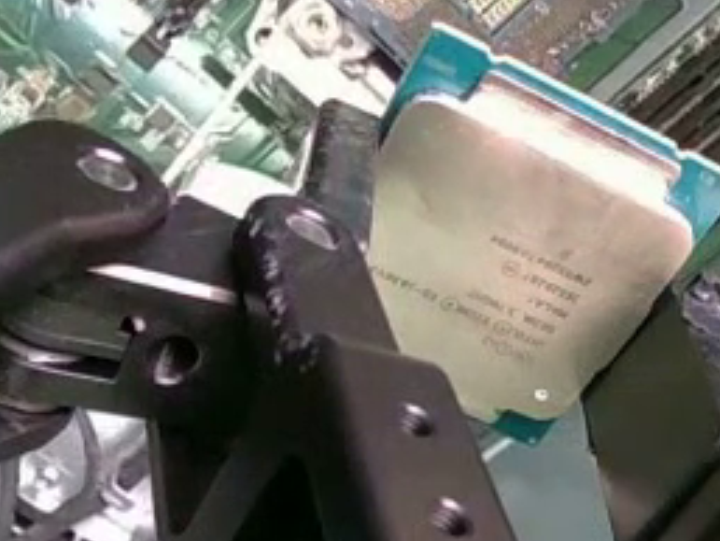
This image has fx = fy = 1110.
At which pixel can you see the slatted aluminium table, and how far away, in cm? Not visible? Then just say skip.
skip
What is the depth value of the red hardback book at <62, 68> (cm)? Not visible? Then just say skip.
skip
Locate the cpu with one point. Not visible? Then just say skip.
<530, 248>
